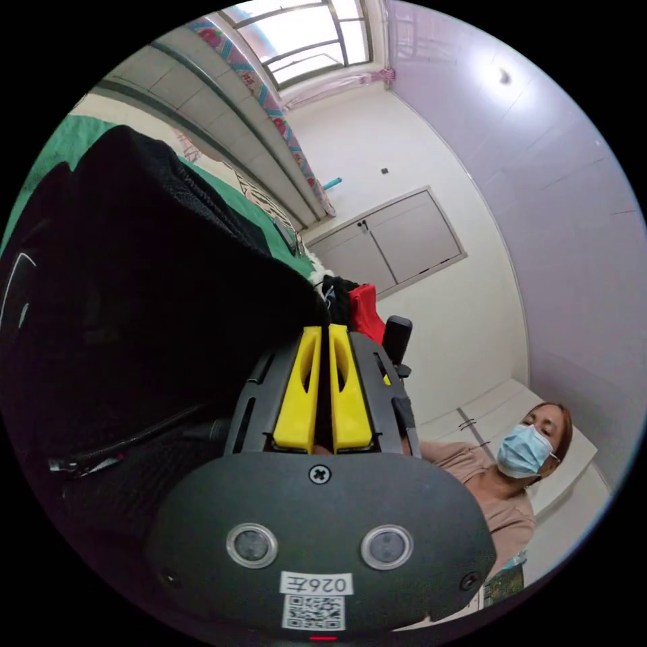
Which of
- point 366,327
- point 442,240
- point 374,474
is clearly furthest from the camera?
point 442,240

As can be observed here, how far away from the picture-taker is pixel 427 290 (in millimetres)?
2328

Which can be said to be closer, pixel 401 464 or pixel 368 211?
pixel 401 464

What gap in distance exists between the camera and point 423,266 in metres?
2.283

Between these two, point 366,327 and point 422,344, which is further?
point 422,344

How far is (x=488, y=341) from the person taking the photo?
2.279 meters

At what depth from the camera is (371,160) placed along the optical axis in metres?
2.098

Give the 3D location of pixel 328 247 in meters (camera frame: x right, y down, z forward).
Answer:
(0.039, -1.123, 2.463)

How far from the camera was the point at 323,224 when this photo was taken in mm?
2415

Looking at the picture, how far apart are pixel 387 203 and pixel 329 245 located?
102.6cm

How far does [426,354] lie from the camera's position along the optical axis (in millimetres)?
2470

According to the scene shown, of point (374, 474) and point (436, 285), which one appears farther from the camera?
point (436, 285)

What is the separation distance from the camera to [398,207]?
2192 mm

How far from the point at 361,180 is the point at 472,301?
234.4 centimetres

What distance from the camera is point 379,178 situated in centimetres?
214.9

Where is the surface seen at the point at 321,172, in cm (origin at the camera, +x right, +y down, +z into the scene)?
(-5.8, -231.8, 225.1)

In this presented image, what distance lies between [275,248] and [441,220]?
2.641 metres

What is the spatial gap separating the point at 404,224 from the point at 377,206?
17.35 inches

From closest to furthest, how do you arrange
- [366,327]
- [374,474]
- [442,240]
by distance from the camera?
[374,474]
[366,327]
[442,240]

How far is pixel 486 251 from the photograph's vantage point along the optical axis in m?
2.058

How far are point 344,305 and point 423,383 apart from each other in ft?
7.989

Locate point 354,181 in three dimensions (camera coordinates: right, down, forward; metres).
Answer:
(0.406, -2.099, 2.217)

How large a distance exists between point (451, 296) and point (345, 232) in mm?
1710
